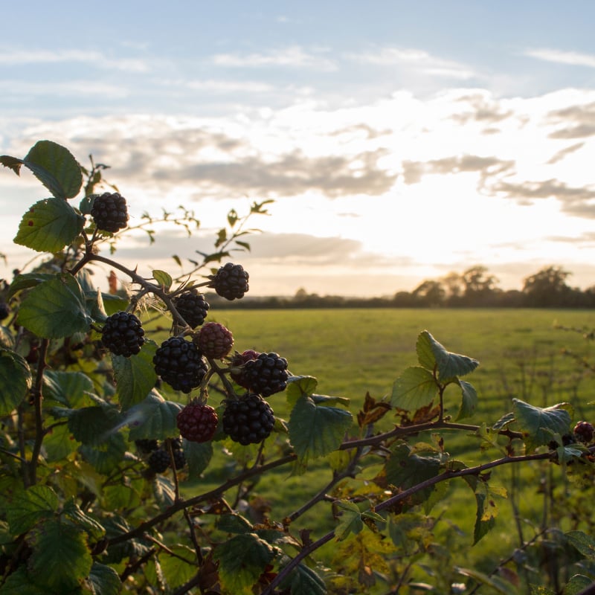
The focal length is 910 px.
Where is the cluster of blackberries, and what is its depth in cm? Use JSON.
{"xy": [161, 454], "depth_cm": 47.8}
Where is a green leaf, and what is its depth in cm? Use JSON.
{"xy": [54, 309], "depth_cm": 33.0}
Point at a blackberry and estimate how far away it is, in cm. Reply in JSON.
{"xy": [179, 364], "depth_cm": 31.8}
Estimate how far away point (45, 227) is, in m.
0.35
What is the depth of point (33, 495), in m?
0.36
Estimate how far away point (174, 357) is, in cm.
31.7
